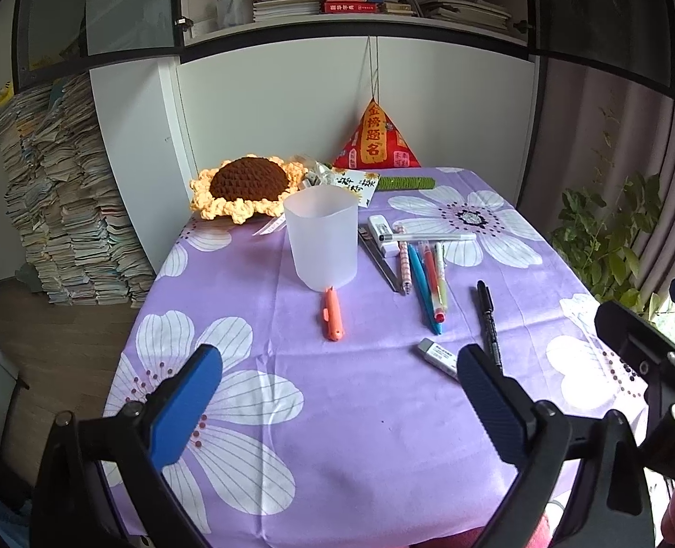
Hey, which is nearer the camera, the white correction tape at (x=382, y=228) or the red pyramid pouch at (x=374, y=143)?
The white correction tape.
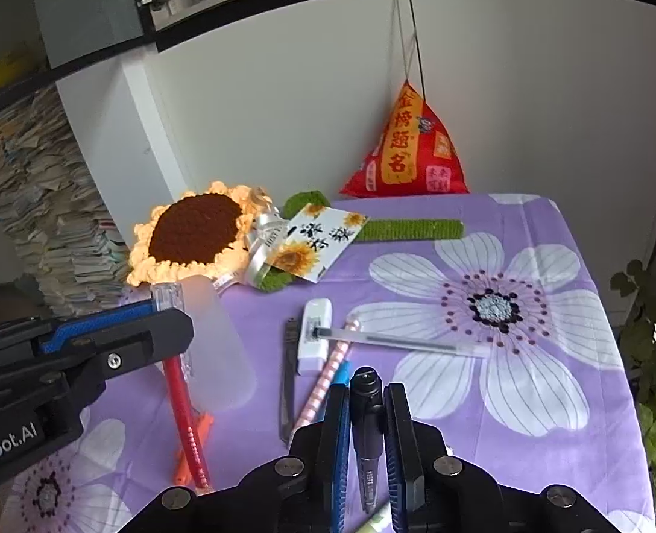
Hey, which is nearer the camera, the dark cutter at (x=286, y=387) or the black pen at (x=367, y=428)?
The black pen.
